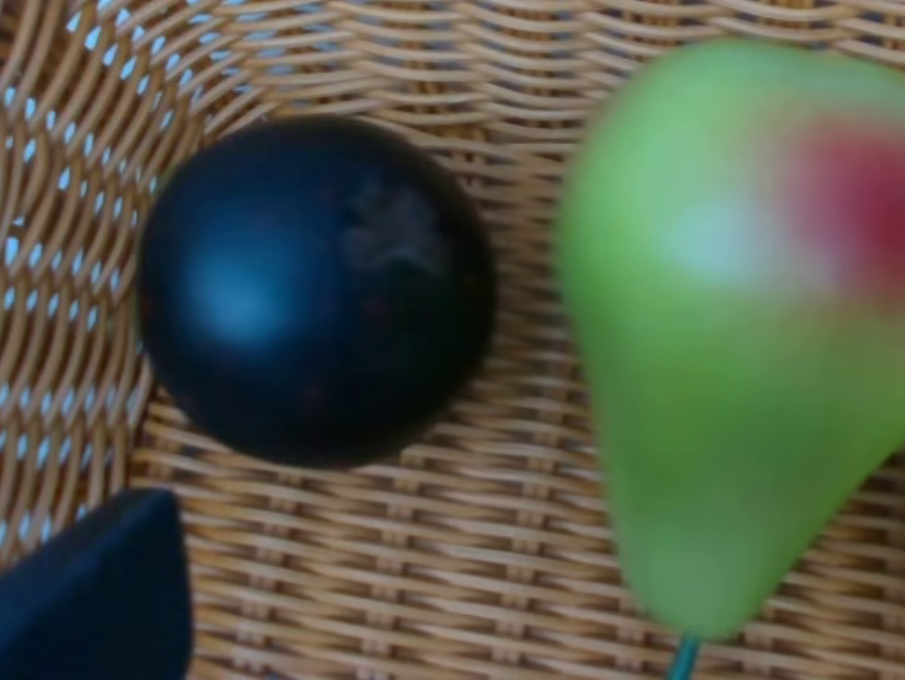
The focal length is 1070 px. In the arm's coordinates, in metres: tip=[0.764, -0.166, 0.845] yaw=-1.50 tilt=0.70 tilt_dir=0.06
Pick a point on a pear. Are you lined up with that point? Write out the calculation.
Pear: at (776, 325)
Where the gripper would land if lowered straight down: (582, 562)
Gap right in the picture ≈ 0.027 m
Gap up in the picture ≈ 0.032 m
Picture right, in the arm's axes = (cos(yaw), sin(yaw)) = (cos(-1.50), sin(-1.50)) = (0.071, -0.997)
Picture up, in the arm's axes = (-sin(yaw), cos(yaw)) = (0.997, 0.071)
Move = gap right * picture right + gap up * picture up = 0.027 * (0.071, -0.997) + 0.032 * (0.997, 0.071) = (0.034, -0.025) m
Target = tip + move = (0.764, -0.166) + (0.034, -0.025) = (0.798, -0.191) m
Distance to move = sqrt(0.034^2 + (-0.025)^2) = 0.042 m
Lined up (within 0.02 m)? 0.042 >= 0.02, so no
